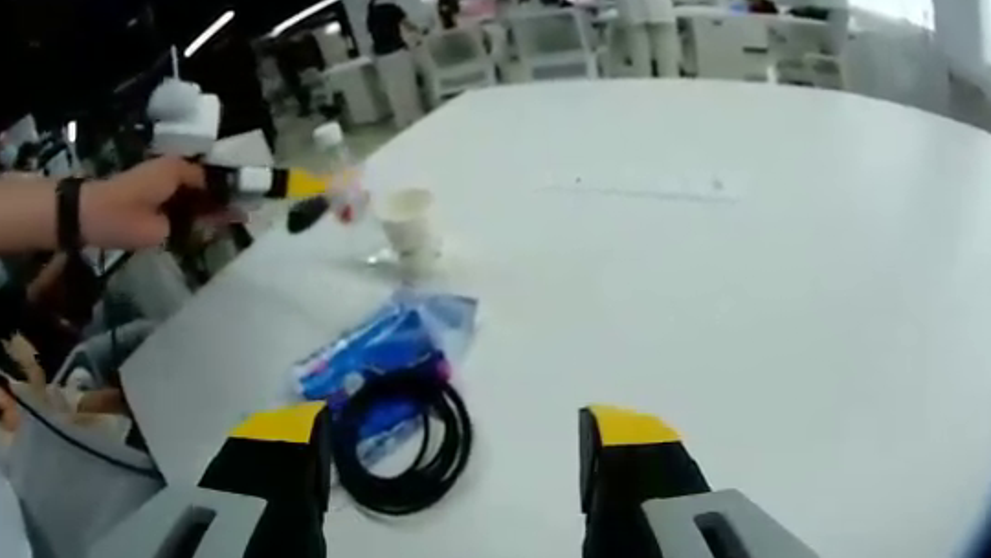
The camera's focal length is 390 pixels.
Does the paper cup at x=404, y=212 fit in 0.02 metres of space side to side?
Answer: No
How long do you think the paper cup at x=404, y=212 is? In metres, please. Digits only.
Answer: 0.097
